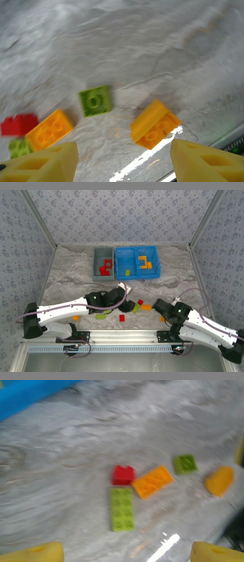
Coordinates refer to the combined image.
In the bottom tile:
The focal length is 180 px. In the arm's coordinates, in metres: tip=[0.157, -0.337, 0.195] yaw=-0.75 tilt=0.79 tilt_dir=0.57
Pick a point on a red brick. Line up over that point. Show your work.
Red brick: pixel (123, 474)
Spot straight below the gripper: (97, 546)
Gap right in the picture ≈ 0.030 m
Gap up in the picture ≈ 0.102 m
Picture right, in the arm's axes = (cos(yaw), sin(yaw)) = (cos(-0.75), sin(-0.75)) = (0.732, -0.682)
Picture up, in the arm's axes = (-sin(yaw), cos(yaw)) = (0.682, 0.732)
Move = gap right × picture right + gap up × picture up = 0.030 × (0.732, -0.682) + 0.102 × (0.682, 0.732) = (0.092, 0.054) m
Goal = tip + move = (0.157, -0.337) + (0.092, 0.054) = (0.249, -0.283) m
Length of the move = √(0.092² + 0.054²) = 0.107 m
Lined up already (within 0.02 m)? 0.107 ≥ 0.02, so no
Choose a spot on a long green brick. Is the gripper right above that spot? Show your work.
Long green brick: pixel (122, 509)
Spot straight below the gripper: (97, 546)
Gap right in the picture ≈ 0.032 m
Gap up in the picture ≈ 0.053 m
Picture right, in the arm's axes = (cos(yaw), sin(yaw)) = (cos(-0.75), sin(-0.75)) = (0.732, -0.682)
Picture up, in the arm's axes = (-sin(yaw), cos(yaw)) = (0.682, 0.732)
Move = gap right × picture right + gap up × picture up = 0.032 × (0.732, -0.682) + 0.053 × (0.682, 0.732) = (0.060, 0.017) m
Goal = tip + move = (0.157, -0.337) + (0.060, 0.017) = (0.217, -0.320) m
Length of the move = √(0.060² + 0.017²) = 0.062 m
Lined up (within 0.02 m)? 0.062 ≥ 0.02, so no
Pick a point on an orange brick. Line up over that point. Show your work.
Orange brick: pixel (152, 481)
Spot straight below the gripper: (97, 546)
Gap right in the picture ≈ 0.079 m
Gap up in the picture ≈ 0.098 m
Picture right, in the arm's axes = (cos(yaw), sin(yaw)) = (cos(-0.75), sin(-0.75)) = (0.732, -0.682)
Picture up, in the arm's axes = (-sin(yaw), cos(yaw)) = (0.682, 0.732)
Move = gap right × picture right + gap up × picture up = 0.079 × (0.732, -0.682) + 0.098 × (0.682, 0.732) = (0.125, 0.018) m
Goal = tip + move = (0.157, -0.337) + (0.125, 0.018) = (0.282, -0.319) m
Length of the move = √(0.125² + 0.018²) = 0.126 m
Lined up already (within 0.02 m)? 0.126 ≥ 0.02, so no
